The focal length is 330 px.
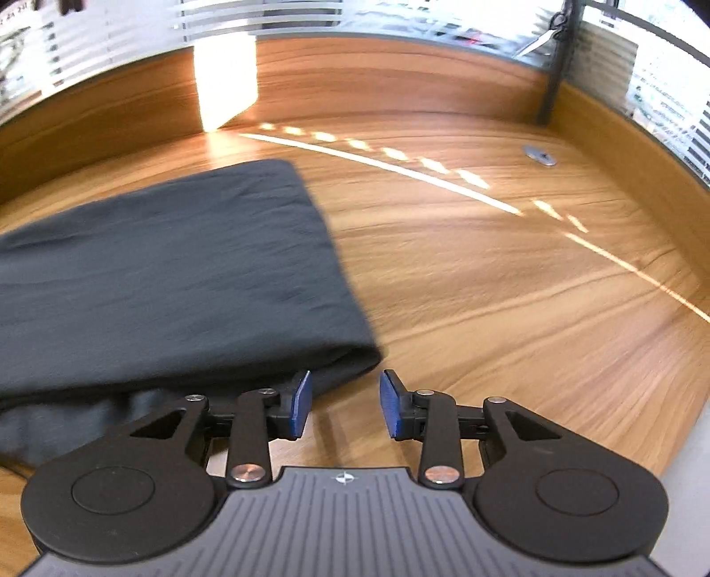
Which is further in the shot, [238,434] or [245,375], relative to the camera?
[245,375]

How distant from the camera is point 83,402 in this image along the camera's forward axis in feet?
0.472

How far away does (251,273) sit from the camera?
208 mm

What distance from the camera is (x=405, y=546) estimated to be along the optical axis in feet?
0.121

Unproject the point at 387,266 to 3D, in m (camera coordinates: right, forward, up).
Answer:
(0.033, 0.258, 0.020)

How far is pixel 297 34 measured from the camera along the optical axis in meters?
0.354

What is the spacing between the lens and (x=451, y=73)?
1.484ft

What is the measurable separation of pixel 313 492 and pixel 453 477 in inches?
1.02

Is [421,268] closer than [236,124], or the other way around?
[421,268]

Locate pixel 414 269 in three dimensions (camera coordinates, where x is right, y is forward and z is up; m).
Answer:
(0.055, 0.257, 0.018)

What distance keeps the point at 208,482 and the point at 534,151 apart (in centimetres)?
59.3

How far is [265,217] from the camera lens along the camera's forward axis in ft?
0.812

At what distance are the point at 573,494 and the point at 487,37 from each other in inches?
25.24

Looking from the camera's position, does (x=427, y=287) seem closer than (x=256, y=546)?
No

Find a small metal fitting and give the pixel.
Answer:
[539, 156]

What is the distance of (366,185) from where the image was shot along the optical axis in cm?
33.2

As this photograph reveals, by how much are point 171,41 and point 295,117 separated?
0.766 ft

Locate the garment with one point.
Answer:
[169, 275]

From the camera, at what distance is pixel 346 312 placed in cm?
19.6
